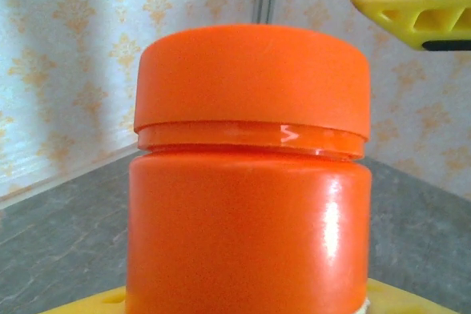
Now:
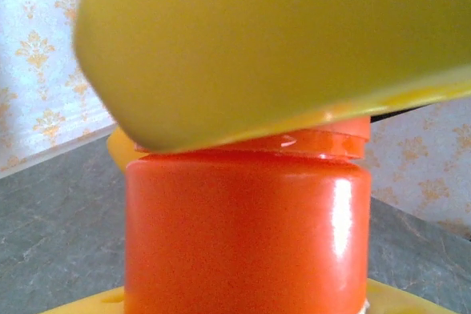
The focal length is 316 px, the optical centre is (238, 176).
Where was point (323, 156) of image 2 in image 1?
moved
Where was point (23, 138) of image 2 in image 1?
[111, 133]
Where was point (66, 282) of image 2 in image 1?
hidden
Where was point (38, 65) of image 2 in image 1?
[127, 65]
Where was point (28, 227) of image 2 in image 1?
[116, 215]
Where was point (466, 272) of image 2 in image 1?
out of view
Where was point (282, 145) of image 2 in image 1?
moved
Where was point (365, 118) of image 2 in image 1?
moved
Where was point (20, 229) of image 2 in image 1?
[110, 216]
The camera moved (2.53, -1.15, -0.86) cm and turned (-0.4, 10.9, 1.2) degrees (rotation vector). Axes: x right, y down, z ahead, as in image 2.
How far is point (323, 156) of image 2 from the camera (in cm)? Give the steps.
Match in image 1: it moved, so can't triangulate
Depth by eye: about 5.7 cm
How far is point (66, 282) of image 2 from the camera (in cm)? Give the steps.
Match in image 1: hidden, so can't triangulate
Depth by eye: about 35.7 cm
